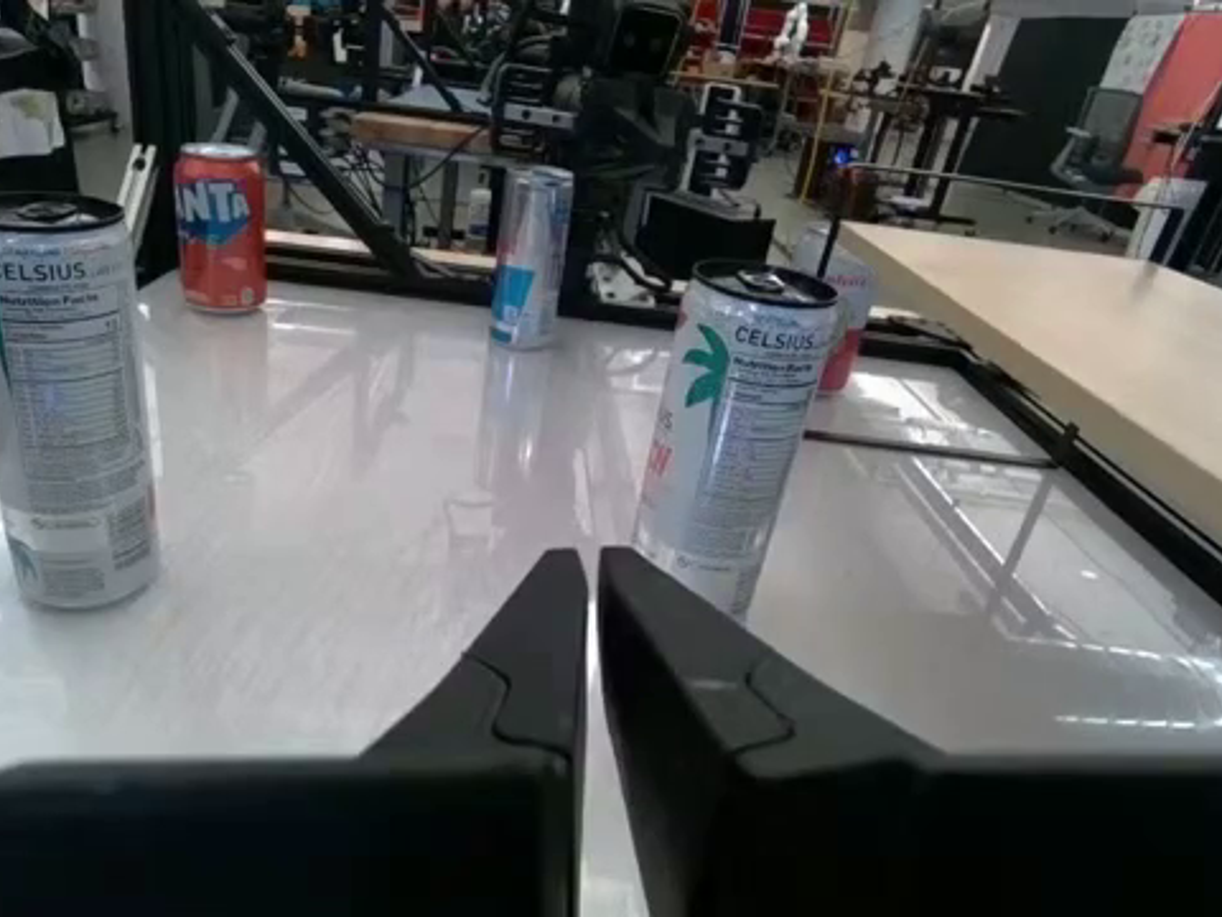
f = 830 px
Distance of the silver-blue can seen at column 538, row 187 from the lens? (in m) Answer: approx. 0.609m
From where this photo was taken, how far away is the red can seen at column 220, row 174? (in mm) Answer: approx. 601mm
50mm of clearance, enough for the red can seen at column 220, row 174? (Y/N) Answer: N
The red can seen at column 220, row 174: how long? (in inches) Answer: approx. 4.9in
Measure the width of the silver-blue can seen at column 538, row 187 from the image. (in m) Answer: approx. 0.049m
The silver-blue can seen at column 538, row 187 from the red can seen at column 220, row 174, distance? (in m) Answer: approx. 0.233m
